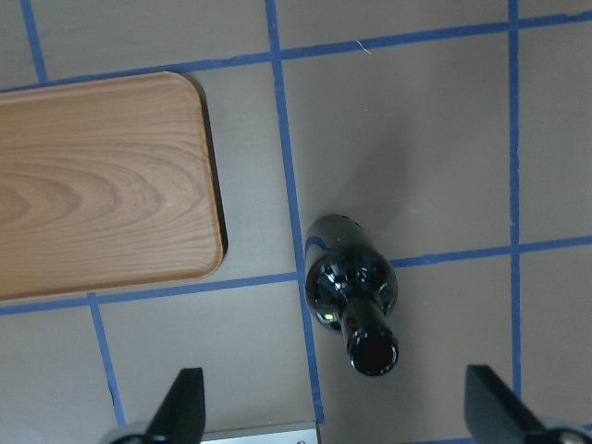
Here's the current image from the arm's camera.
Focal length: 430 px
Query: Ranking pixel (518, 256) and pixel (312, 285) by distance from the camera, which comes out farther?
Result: It would be pixel (518, 256).
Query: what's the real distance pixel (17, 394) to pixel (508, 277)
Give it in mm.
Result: My estimate is 597 millimeters.
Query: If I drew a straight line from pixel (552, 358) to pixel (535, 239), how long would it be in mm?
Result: About 151 millimeters.
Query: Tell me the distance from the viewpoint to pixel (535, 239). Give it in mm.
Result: The depth is 479 millimeters.
